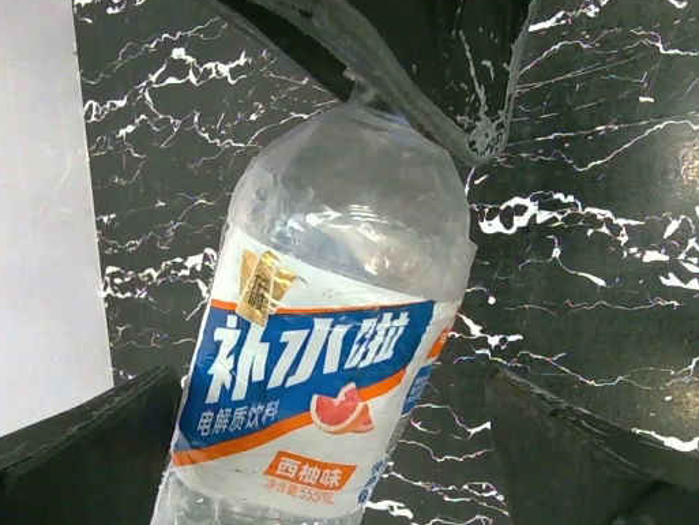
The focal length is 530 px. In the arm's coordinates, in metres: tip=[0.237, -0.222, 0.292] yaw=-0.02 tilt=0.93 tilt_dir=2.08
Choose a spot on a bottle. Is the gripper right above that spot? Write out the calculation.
Bottle: at (338, 288)
Spot straight below the gripper: (329, 383)
Offset right in the picture: about 0.017 m
Offset up in the picture: about 0.027 m
Picture right, in the arm's axes = (cos(yaw), sin(yaw)) = (cos(-0.02), sin(-0.02)) = (1.000, -0.020)
Picture up, in the arm's axes = (-sin(yaw), cos(yaw)) = (0.020, 1.000)
Move = offset right * picture right + offset up * picture up = 0.017 * (1.000, -0.020) + 0.027 * (0.020, 1.000) = (0.018, 0.027) m
Target = tip + move = (0.237, -0.222) + (0.018, 0.027) = (0.255, -0.195) m
Distance to move = sqrt(0.018^2 + 0.027^2) = 0.032 m
Lined up (within 0.02 m)? 0.032 >= 0.02, so no
